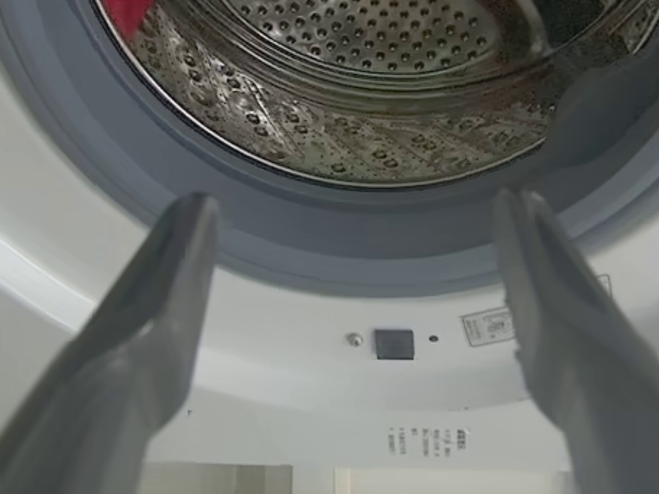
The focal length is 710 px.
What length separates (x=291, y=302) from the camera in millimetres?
408

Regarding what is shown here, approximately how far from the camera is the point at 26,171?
0.372 meters

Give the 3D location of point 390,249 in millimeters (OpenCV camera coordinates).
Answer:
(32, 1, 383)

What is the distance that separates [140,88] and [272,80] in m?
0.311

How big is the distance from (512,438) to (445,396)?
48 millimetres

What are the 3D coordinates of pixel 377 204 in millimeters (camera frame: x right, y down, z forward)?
(28, -25, 412)

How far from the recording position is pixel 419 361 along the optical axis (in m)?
0.422

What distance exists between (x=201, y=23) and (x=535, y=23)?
33.0 centimetres

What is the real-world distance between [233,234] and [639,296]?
0.215 m

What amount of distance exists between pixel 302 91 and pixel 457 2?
179 millimetres

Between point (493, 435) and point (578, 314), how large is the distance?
0.367 meters

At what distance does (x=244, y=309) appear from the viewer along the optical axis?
415 millimetres

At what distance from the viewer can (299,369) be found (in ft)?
1.429

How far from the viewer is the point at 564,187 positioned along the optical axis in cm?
35.4

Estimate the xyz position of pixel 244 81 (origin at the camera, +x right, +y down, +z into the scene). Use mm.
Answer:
(-83, -161, 686)

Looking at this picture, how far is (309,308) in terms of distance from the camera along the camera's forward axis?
40.9 cm

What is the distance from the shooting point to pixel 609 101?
0.354 metres

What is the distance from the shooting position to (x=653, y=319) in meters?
0.374
